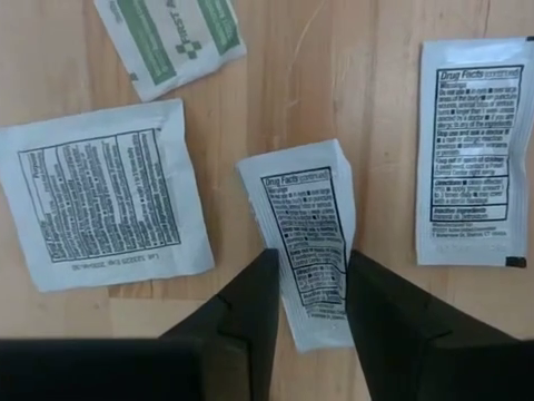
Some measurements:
The distance between the camera and the long green-striped packet near (177, 39) comes out to 91 millimeters.
The picture puts the bandage packet near (481, 72) at a depth of 93 millimeters.
From the image, the width of the bandage packet near (481, 72) is estimated at 29 millimeters.
Based on the photo, the length of the bandage packet near (481, 72) is estimated at 61 millimeters.
